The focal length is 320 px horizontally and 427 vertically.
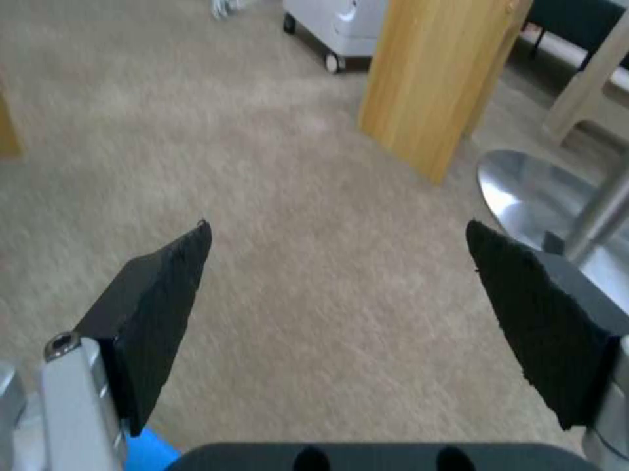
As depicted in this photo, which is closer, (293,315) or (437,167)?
(293,315)

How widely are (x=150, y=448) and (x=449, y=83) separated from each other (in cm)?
67.0

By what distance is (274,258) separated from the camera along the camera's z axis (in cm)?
47.9

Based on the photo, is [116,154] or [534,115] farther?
[534,115]

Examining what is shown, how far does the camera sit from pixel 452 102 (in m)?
0.654

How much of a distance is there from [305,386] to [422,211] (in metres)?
0.401

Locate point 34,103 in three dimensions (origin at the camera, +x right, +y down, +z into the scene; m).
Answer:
(-0.489, -0.169, 0.554)

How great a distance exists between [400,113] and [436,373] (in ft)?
1.506

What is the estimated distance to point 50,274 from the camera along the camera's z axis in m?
0.374

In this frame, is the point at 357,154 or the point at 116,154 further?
the point at 357,154

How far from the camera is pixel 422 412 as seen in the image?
1.270 feet

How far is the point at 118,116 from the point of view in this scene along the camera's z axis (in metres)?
0.590

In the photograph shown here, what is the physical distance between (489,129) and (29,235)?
117.3 centimetres

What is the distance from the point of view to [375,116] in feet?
2.509

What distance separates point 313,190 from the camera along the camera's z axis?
0.603m

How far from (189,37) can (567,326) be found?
39.68 inches

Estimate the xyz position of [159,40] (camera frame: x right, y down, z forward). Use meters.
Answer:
(-0.407, -0.378, 0.834)

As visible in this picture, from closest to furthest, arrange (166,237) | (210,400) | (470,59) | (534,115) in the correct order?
(210,400) < (166,237) < (470,59) < (534,115)

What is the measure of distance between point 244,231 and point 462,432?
1.185ft

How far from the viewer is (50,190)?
447 millimetres

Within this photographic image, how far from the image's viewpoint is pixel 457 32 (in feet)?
2.000

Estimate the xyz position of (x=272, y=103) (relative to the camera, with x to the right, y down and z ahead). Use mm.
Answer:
(-103, -236, 775)

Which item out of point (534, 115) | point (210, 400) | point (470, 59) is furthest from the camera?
point (534, 115)
